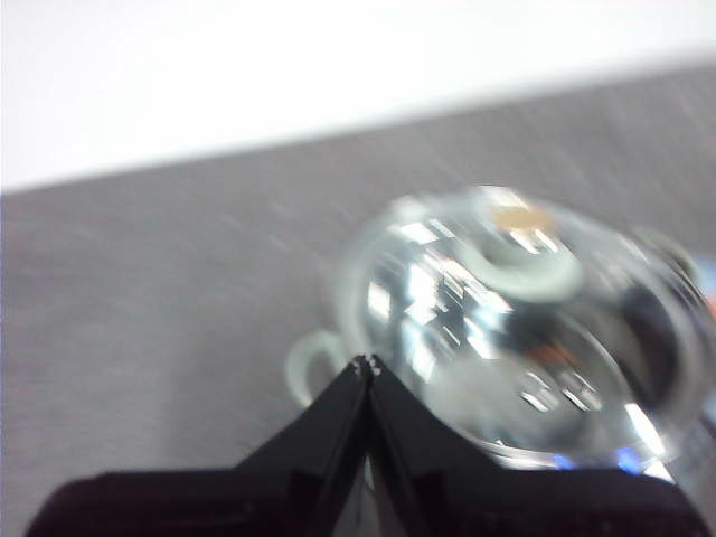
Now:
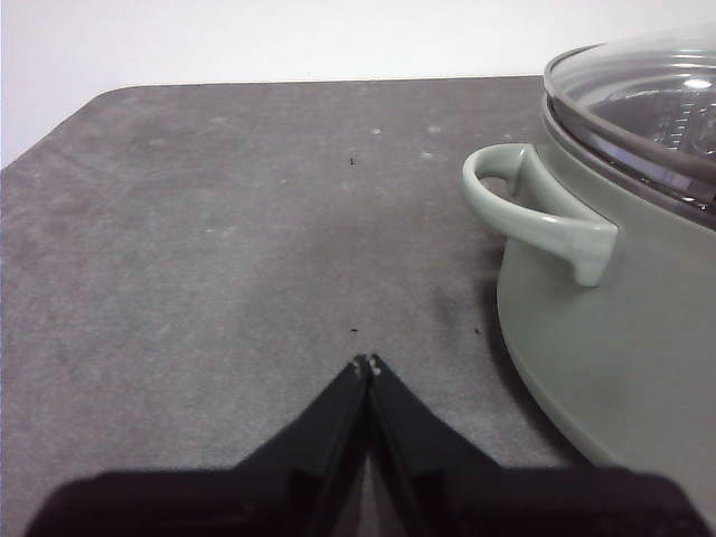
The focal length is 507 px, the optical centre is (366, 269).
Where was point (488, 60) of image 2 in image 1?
[323, 123]
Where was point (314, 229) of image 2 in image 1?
[197, 349]
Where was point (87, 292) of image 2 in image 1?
[18, 458]
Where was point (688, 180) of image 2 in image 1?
hidden
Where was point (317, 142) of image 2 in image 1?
[184, 245]
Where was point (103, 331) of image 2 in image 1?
[43, 493]
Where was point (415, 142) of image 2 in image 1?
[270, 231]
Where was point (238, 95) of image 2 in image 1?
[100, 194]
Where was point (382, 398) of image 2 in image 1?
on the gripper
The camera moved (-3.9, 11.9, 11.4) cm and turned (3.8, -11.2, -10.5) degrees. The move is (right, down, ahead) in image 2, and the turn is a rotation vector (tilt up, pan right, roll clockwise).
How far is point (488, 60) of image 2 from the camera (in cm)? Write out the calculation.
Same point in image 1: (323, 123)
Lens distortion: small
Corrected for the turn = (323, 123) rotated by (-3.8, 11.2, 10.5) degrees = (446, 161)
Parallax in y = 161 - 60 = 101 px
Pixels from centre = 161 - 269 = -108 px
Depth = (focal length * move down - pixels from centre * move ahead) / parallax = (507 * 11.9 - (-108) * 11.4) / 101 = (6033.3 - (-1231.2)) / 101 = 7264.5 / 101 = 71.9 cm
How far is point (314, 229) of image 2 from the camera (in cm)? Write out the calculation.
Same point in image 1: (197, 349)
Lens distortion: small
Corrected for the turn = (197, 349) rotated by (-3.8, 11.2, 10.5) degrees = (286, 357)
Parallax in y = 357 - 229 = 128 px
Pixels from centre = 357 - 269 = 88 px
Depth = (focal length * move down - pixels from centre * move ahead) / parallax = (507 * 11.9 - 88 * 11.4) / 128 = (6033.3 - 1003.2) / 128 = 5030.1 / 128 = 39.3 cm
